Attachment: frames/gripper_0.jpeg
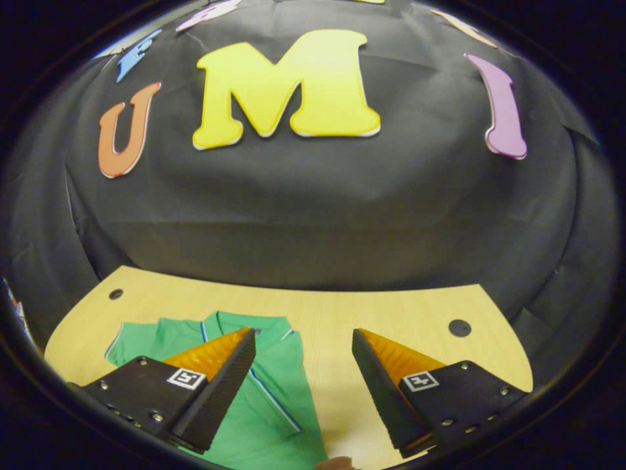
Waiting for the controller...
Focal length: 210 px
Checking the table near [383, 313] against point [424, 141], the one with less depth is point [424, 141].
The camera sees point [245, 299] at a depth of 412 mm.
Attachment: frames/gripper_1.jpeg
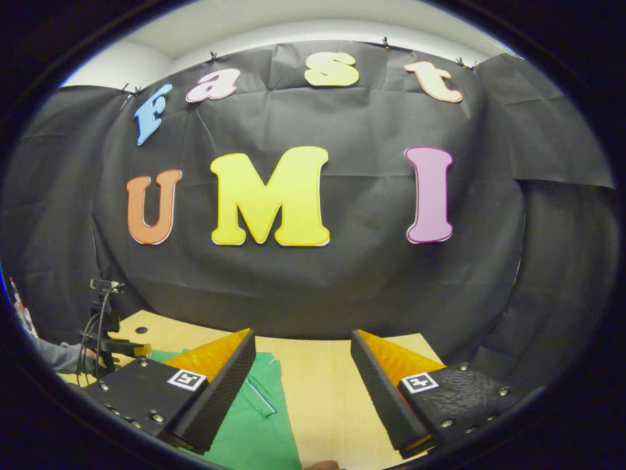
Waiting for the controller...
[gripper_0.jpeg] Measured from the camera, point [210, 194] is 364 mm away.
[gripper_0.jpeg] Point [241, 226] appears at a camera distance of 387 mm.
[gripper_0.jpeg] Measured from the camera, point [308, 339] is 318 mm away.
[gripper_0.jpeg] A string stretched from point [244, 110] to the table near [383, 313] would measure 506 mm.
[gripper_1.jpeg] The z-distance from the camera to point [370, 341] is 119 mm.
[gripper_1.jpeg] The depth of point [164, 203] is 581 mm.
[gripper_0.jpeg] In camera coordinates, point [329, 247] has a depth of 395 mm.
